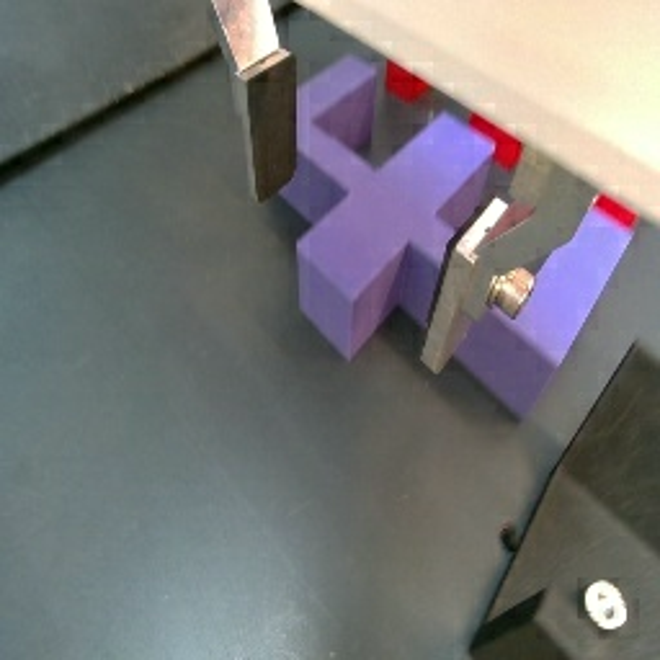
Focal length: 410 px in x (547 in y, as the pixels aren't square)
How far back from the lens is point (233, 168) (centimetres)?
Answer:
Around 22.7 centimetres.
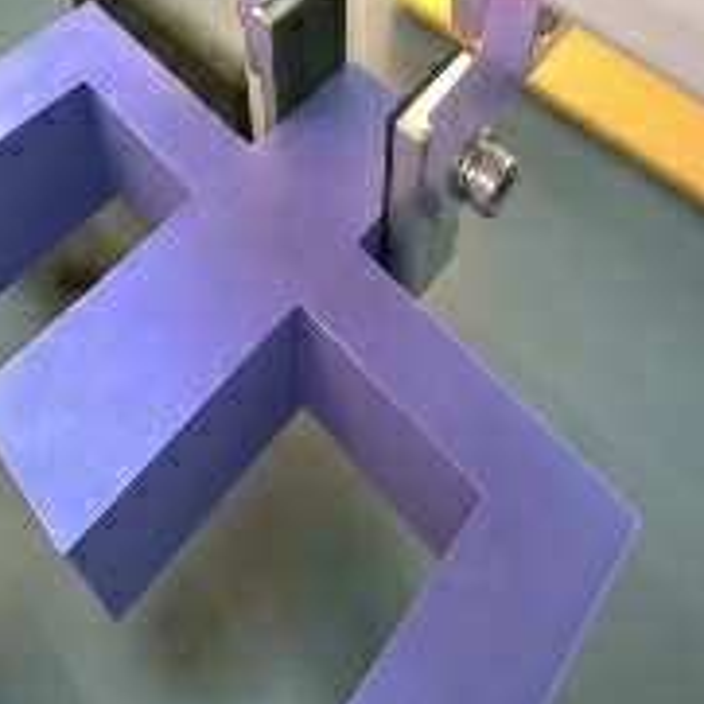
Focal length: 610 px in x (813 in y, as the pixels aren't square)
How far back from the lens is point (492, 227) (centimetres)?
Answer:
Around 25.0 centimetres.
